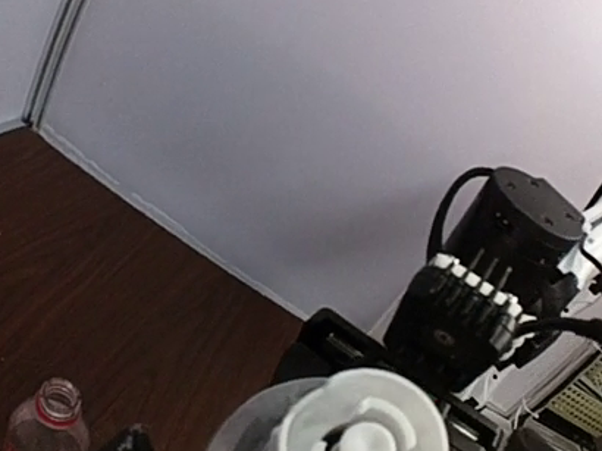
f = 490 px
Distance between the white cap seen at column 348, row 445 and the spot at pixel column 59, row 212 please
25.7 inches
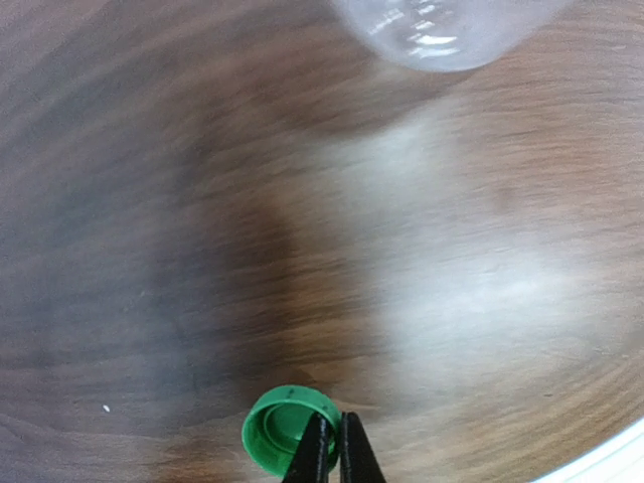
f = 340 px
Distance between the green cap seen at column 285, row 431 and the spot at pixel column 310, row 406 please
0.9 inches
